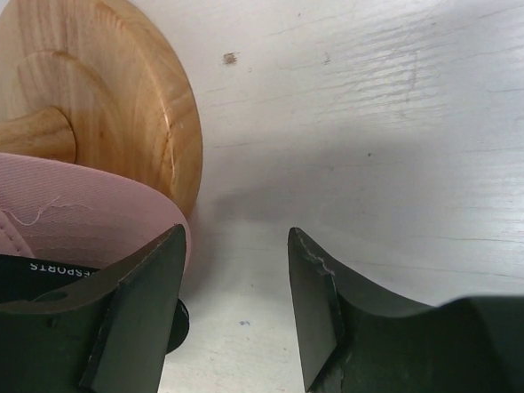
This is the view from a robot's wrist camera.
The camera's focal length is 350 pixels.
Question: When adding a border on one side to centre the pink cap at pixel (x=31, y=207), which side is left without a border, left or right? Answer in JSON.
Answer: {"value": "right"}

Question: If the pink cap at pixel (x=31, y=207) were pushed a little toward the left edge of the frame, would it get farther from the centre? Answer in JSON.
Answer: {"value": "yes"}

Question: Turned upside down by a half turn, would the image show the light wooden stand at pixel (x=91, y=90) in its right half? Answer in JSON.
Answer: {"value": "yes"}

